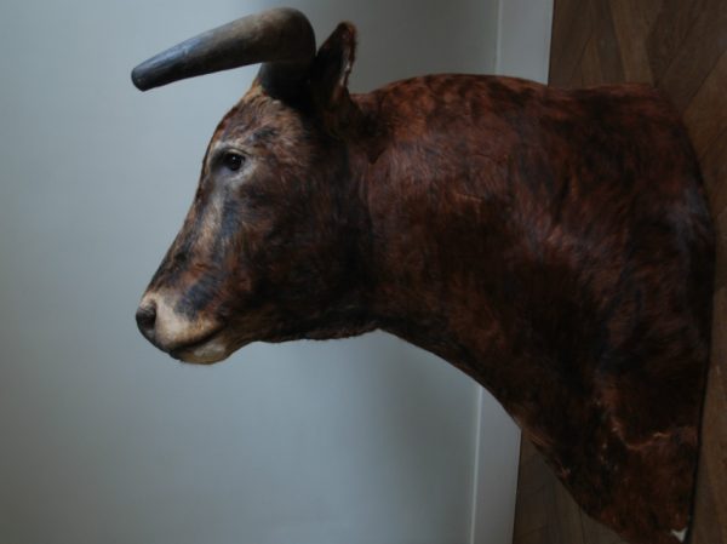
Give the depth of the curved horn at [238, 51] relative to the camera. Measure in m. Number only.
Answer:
1.667
